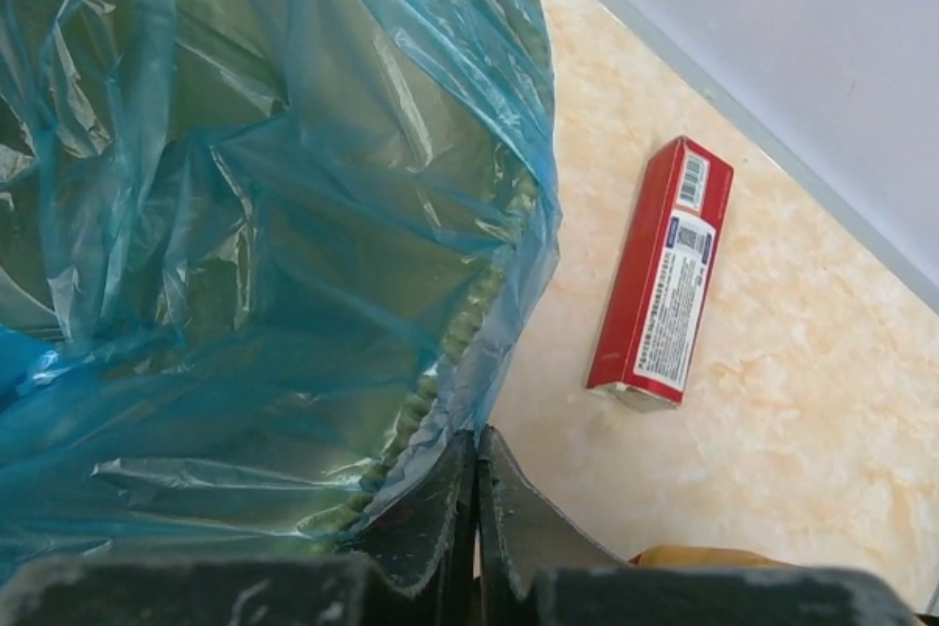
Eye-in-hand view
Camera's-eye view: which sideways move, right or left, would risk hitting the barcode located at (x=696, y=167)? Right
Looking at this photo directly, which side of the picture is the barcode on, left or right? Right
